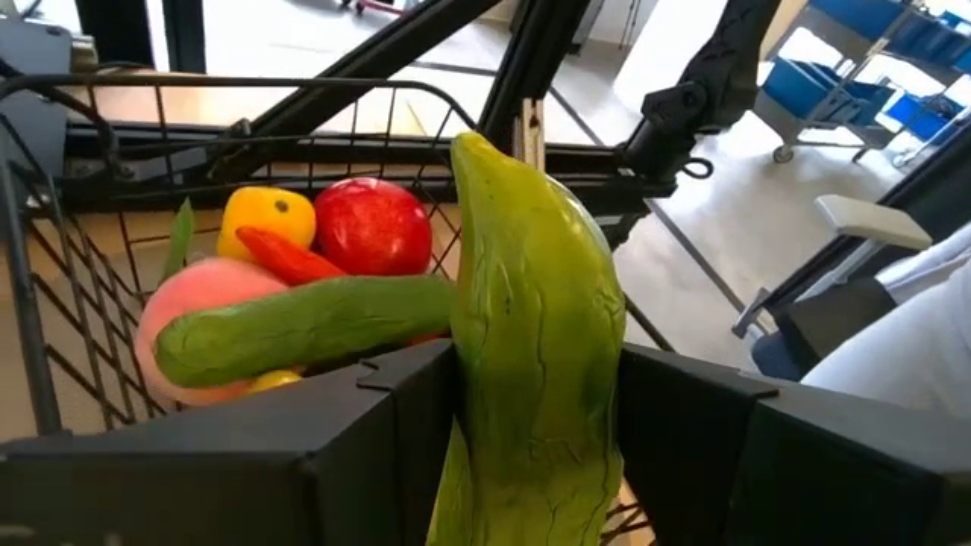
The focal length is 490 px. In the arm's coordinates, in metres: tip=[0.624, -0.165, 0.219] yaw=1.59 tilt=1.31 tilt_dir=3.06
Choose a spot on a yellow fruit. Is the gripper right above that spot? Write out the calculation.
Yellow fruit: pixel (266, 216)
Spot straight below the gripper: (535, 364)
Offset right in the picture ≈ -0.106 m
Offset up in the picture ≈ 0.150 m
Picture right, in the arm's axes = (cos(yaw), sin(yaw)) = (cos(1.59), sin(1.59)) = (-0.019, 1.000)
Picture up, in the arm's axes = (-sin(yaw), cos(yaw)) = (-1.000, -0.019)
Move = offset right · picture right + offset up · picture up = -0.106 · (-0.019, 1.000) + 0.150 · (-1.000, -0.019) = (-0.148, -0.109) m
New position = tip + move = (0.624, -0.165) + (-0.148, -0.109) = (0.476, -0.274) m
Length of the move = √((-0.148)² + (-0.109)²) = 0.184 m
Lined up (within 0.02 m)? 0.184 ≥ 0.02, so no
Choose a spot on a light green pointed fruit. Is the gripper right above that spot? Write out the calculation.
Light green pointed fruit: pixel (531, 305)
Spot straight below the gripper: (535, 364)
Offset right in the picture ≈ -0.010 m
Offset up in the picture ≈ -0.006 m, after correcting for the viewing angle (in raw pixels, the point is above the landing spot)
Picture right, in the arm's axes = (cos(yaw), sin(yaw)) = (cos(1.59), sin(1.59)) = (-0.019, 1.000)
Picture up, in the arm's axes = (-sin(yaw), cos(yaw)) = (-1.000, -0.019)
Move = offset right · picture right + offset up · picture up = -0.010 · (-0.019, 1.000) + (-0.006) · (-1.000, -0.019) = (0.006, -0.010) m
New position = tip + move = (0.624, -0.165) + (0.006, -0.010) = (0.630, -0.175) m
Length of the move = √(0.006² + (-0.010)²) = 0.012 m
Lined up (within 0.02 m)? 0.012 < 0.02, so yes
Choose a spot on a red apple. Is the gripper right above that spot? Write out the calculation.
Red apple: pixel (372, 226)
Spot straight below the gripper: (535, 364)
Offset right in the picture ≈ -0.053 m
Offset up in the picture ≈ 0.170 m
Picture right, in the arm's axes = (cos(yaw), sin(yaw)) = (cos(1.59), sin(1.59)) = (-0.019, 1.000)
Picture up, in the arm's axes = (-sin(yaw), cos(yaw)) = (-1.000, -0.019)
Move = offset right · picture right + offset up · picture up = -0.053 · (-0.019, 1.000) + 0.170 · (-1.000, -0.019) = (-0.169, -0.056) m
New position = tip + move = (0.624, -0.165) + (-0.169, -0.056) = (0.455, -0.221) m
Length of the move = √((-0.169)² + (-0.056)²) = 0.178 m
Lined up (within 0.02 m)? 0.178 ≥ 0.02, so no
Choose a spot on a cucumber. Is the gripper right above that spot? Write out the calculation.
Cucumber: pixel (305, 325)
Spot straight below the gripper: (535, 364)
Offset right in the picture ≈ -0.064 m
Offset up in the picture ≈ 0.079 m
Picture right, in the arm's axes = (cos(yaw), sin(yaw)) = (cos(1.59), sin(1.59)) = (-0.019, 1.000)
Picture up, in the arm's axes = (-sin(yaw), cos(yaw)) = (-1.000, -0.019)
Move = offset right · picture right + offset up · picture up = -0.064 · (-0.019, 1.000) + 0.079 · (-1.000, -0.019) = (-0.078, -0.066) m
New position = tip + move = (0.624, -0.165) + (-0.078, -0.066) = (0.546, -0.231) m
Length of the move = √((-0.078)² + (-0.066)²) = 0.102 m
Lined up (within 0.02 m)? 0.102 ≥ 0.02, so no
